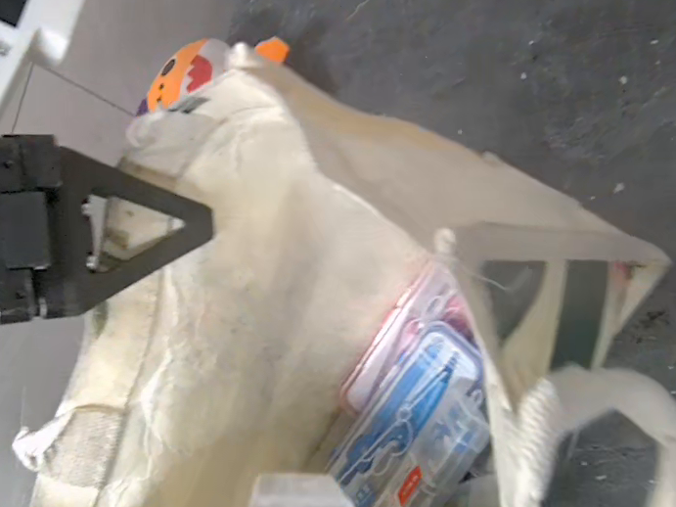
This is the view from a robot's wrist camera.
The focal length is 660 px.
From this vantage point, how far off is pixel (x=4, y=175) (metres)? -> Maybe 0.25 m.
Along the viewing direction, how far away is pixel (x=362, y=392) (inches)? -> 14 in or so.
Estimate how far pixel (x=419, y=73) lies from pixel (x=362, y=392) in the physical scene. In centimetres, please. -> I'd say 31 cm.
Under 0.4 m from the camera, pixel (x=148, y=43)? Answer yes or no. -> no
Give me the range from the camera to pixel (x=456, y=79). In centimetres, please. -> Approximately 54 cm.
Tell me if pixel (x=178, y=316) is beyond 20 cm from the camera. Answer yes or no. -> yes
